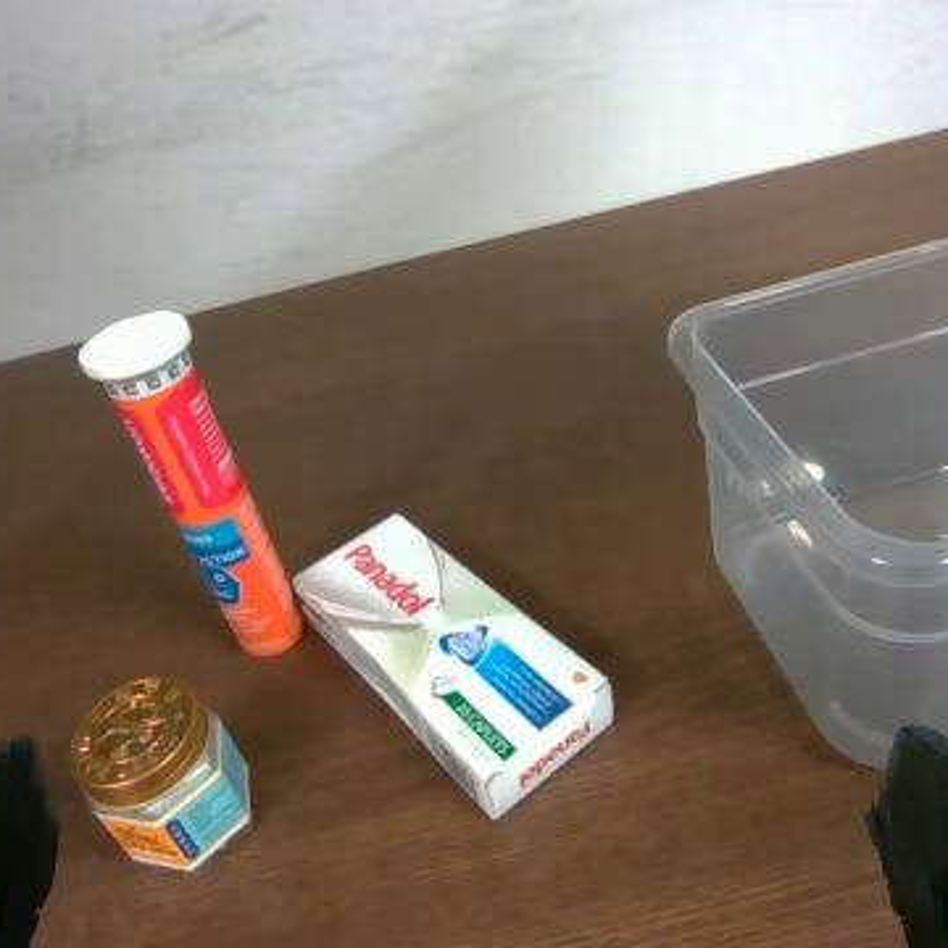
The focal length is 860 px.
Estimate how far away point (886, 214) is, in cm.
53.2
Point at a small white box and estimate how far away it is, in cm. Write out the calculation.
Location: (499, 696)
Edge pixels: (394, 704), (506, 601)
Size in pixels = sqrt((506 - 394)**2 + (704 - 601)**2) = 152 px
Physical size ~ 5.1 cm
Distance = focal length * physical size / size in pixels = 860 * 5.1 / 152 = 28.9 cm
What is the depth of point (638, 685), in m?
0.29
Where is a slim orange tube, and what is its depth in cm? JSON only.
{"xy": [135, 356], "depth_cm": 25.5}
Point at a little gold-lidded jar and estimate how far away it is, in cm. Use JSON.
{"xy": [159, 762], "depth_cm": 24.1}
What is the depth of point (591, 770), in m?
0.27
